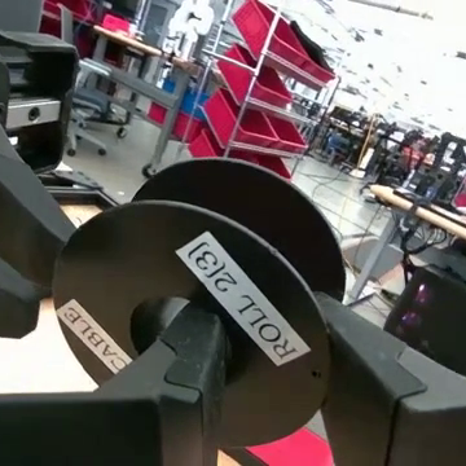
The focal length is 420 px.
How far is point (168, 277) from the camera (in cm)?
8.7
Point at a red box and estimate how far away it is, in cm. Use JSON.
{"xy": [269, 91], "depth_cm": 305.6}
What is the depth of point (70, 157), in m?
3.19
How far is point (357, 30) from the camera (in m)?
4.64
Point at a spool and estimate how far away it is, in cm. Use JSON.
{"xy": [122, 269], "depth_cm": 9.0}
